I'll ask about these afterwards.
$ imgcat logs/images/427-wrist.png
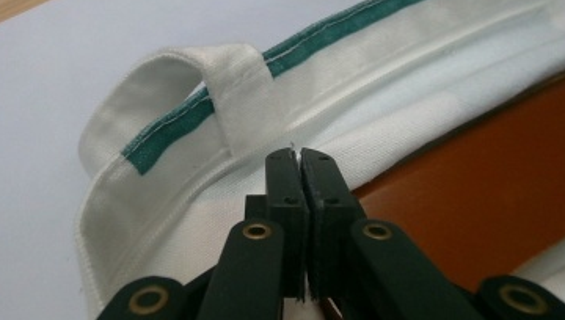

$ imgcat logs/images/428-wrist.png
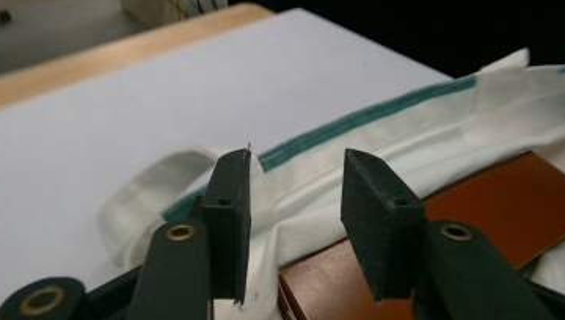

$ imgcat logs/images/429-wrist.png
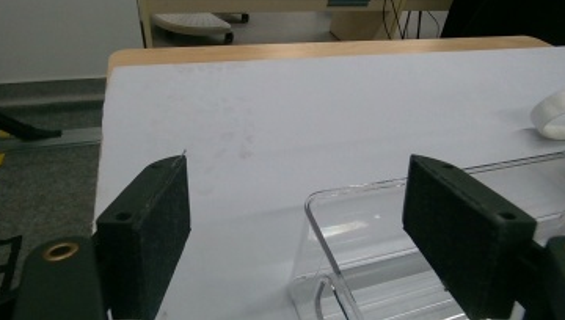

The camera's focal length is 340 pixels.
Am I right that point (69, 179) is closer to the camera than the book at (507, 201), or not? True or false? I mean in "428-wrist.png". false
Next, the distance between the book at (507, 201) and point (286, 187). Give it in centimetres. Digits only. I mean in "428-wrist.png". 12.1
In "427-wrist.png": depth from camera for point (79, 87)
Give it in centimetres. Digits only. 21.7
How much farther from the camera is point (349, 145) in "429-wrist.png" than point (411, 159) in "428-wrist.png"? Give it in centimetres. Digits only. 11.1
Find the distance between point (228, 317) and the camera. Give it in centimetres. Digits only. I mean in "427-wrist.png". 5.1
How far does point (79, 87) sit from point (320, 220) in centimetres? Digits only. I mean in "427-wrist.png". 20.9
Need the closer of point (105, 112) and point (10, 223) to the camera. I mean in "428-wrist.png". point (10, 223)
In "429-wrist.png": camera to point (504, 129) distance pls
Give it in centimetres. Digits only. 38.2
